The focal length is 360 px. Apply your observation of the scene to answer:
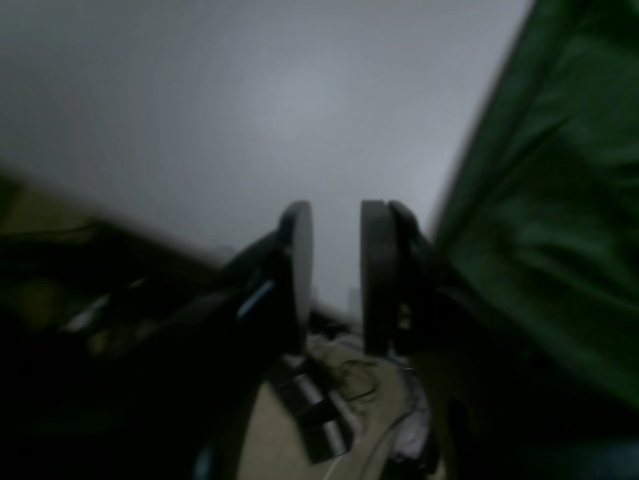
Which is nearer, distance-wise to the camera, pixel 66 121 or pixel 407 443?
pixel 66 121

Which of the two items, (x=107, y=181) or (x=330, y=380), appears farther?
(x=330, y=380)

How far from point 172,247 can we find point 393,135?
0.119m

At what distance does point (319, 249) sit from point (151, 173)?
3.47 inches

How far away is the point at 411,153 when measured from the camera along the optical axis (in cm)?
17.5

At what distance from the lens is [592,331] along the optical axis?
163 millimetres

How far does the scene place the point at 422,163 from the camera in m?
0.174

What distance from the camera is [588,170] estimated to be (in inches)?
6.70

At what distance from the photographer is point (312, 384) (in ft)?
2.782

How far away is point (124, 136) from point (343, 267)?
4.82 inches

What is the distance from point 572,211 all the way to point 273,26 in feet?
0.574

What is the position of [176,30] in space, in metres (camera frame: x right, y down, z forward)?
(-0.070, -0.104, 0.185)

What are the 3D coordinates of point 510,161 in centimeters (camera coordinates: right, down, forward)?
(9.4, -3.9, 17.2)

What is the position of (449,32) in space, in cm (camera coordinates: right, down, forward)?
(6.6, -10.6, 18.0)

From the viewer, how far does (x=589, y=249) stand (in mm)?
166

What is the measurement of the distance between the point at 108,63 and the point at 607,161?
0.252m

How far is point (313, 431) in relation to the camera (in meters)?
0.829

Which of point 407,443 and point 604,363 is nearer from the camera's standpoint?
point 604,363

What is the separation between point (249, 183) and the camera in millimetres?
176

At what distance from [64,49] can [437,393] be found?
22.5cm

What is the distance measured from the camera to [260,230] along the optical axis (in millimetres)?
173
